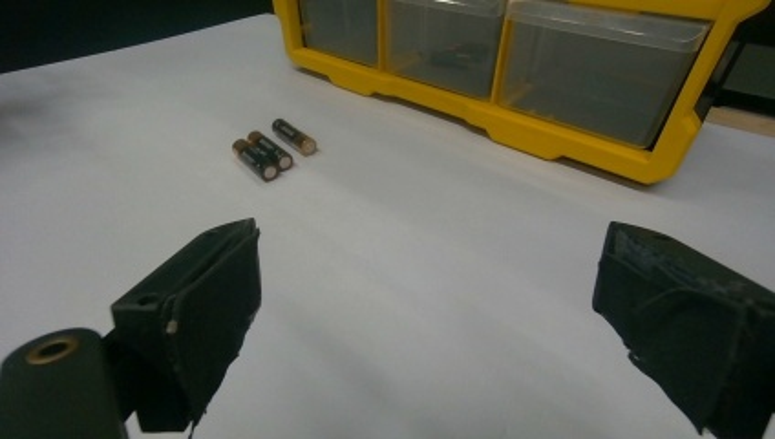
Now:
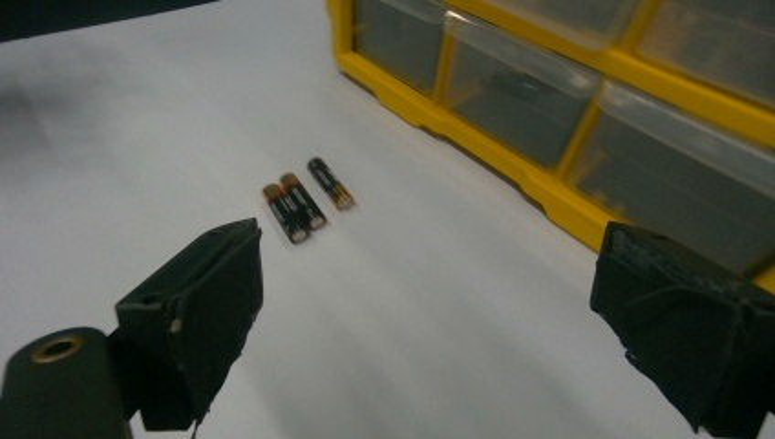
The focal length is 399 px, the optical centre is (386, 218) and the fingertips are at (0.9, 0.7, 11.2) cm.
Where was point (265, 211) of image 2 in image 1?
[236, 164]
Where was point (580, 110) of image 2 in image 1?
[498, 32]
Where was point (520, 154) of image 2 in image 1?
[459, 92]
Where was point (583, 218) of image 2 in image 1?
[521, 127]
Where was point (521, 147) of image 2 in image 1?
[459, 85]
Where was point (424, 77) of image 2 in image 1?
[368, 50]
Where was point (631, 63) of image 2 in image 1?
out of view
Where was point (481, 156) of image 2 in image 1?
[427, 104]
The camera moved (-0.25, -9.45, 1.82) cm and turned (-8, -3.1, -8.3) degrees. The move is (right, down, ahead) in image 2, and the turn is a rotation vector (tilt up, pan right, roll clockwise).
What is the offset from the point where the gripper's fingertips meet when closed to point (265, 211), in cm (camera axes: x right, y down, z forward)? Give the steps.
In image 1: (236, 164)
Lens distortion: small
Corrected for the turn = (236, 164) rotated by (8, 3.1, 8.3) degrees = (269, 87)
Disparity in y = 87 - 211 = -124 px
Pixels from centre = 87 - 218 = -131 px
Depth = (focal length * move down - pixels from centre * move ahead) / disparity = (399 * (-9.45) - (-131) * 1.82) / (-124) = (-3770.55 - (-238.42)) / (-124) = -3532.13 / (-124) = 28.5 cm
Right of the camera = (x - centre x) * depth / focal length = (265 - 386) * 28.5 / 399 = -8.6 cm
Down from the camera = (y - centre y) * depth / focal length = (211 - 218) * 28.5 / 399 = -0.5 cm
From the fingertips = (right, down, depth) - fingertips = (-8.6, -0.5, 28.5) - (0.9, 0.7, 11.2) = (-9.5, -1.2, 17.3) cm
Is that point where the fingertips would close? no
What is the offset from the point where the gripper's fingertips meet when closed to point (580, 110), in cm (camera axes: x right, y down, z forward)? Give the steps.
In image 1: (498, 32)
Lens distortion: small
Corrected for the turn = (498, 32) rotated by (8, 3.1, 8.3) degrees = (564, -23)
Disparity in y = -23 - 110 = -133 px
Pixels from centre = -23 - 218 = -241 px
Depth = (focal length * move down - pixels from centre * move ahead) / disparity = (399 * (-9.45) - (-241) * 1.82) / (-133) = (-3770.55 - (-438.62)) / (-133) = -3331.93 / (-133) = 25.1 cm
Right of the camera = (x - centre x) * depth / focal length = (580 - 386) * 25.1 / 399 = 12.2 cm
Down from the camera = (y - centre y) * depth / focal length = (110 - 218) * 25.1 / 399 = -6.8 cm
From the fingertips = (right, down, depth) - fingertips = (12.2, -6.8, 25.1) - (0.9, 0.7, 11.2) = (11.3, -7.5, 13.9) cm
Is that point where the fingertips would close? no
